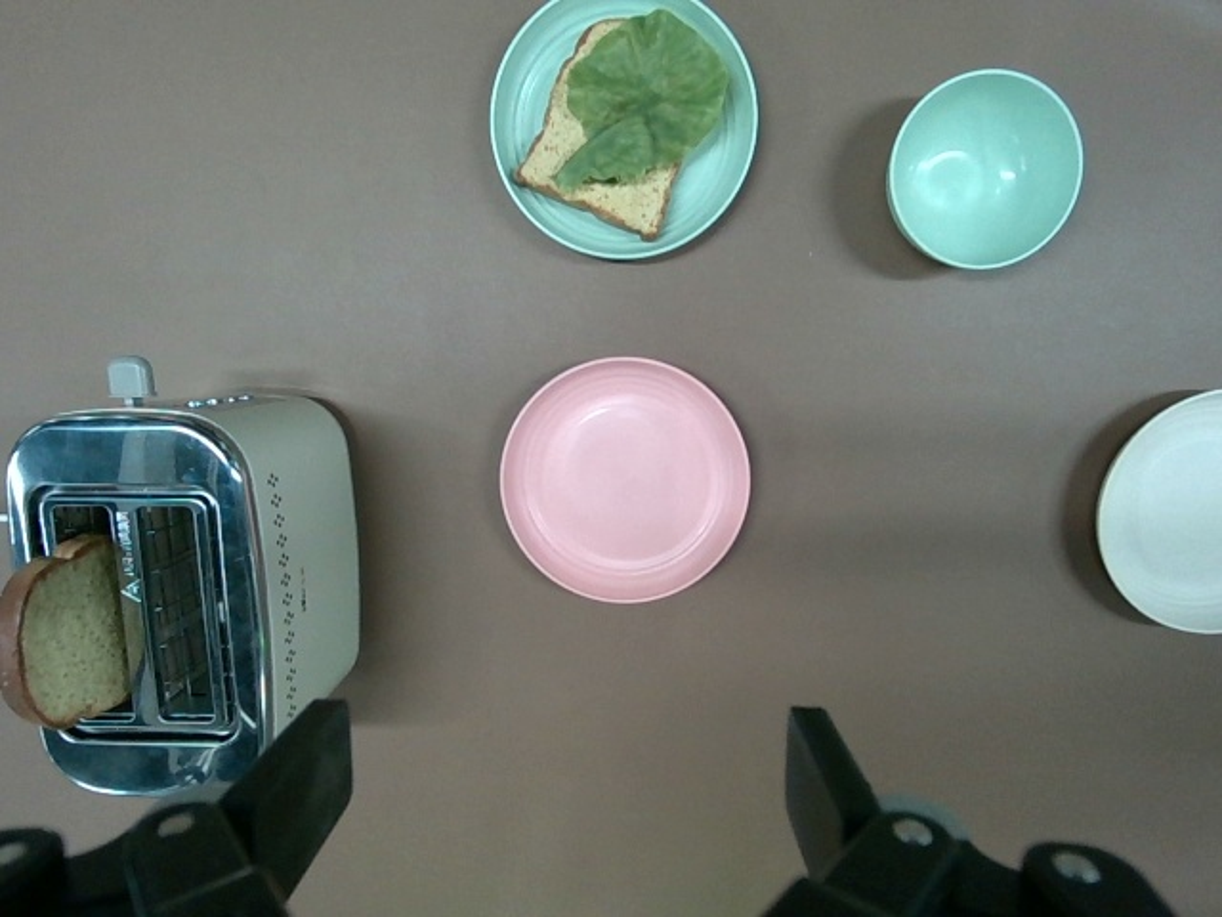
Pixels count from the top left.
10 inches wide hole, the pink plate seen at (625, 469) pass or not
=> Yes
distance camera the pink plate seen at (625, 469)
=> 23.6 inches
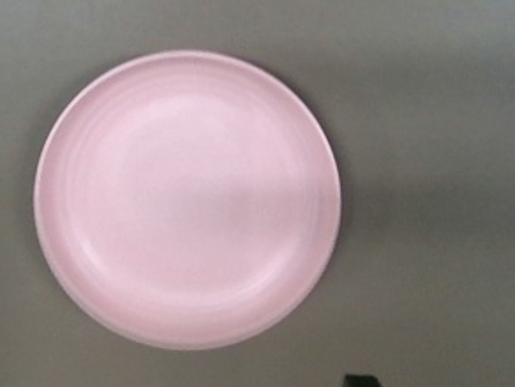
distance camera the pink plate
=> 17.9 inches
